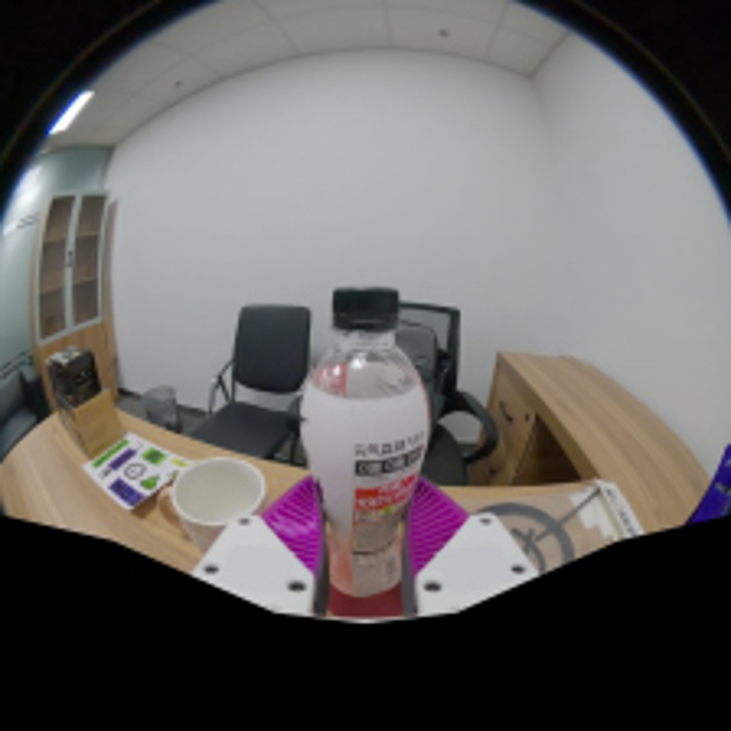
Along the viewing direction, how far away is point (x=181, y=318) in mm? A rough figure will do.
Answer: 1560 mm
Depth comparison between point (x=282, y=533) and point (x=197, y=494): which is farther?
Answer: Point (x=197, y=494)
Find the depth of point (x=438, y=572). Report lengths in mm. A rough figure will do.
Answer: 67 mm
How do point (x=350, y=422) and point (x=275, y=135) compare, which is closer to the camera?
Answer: Point (x=350, y=422)
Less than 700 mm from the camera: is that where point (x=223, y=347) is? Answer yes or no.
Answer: No
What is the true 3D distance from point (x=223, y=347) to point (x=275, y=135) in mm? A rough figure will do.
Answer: 1319 mm
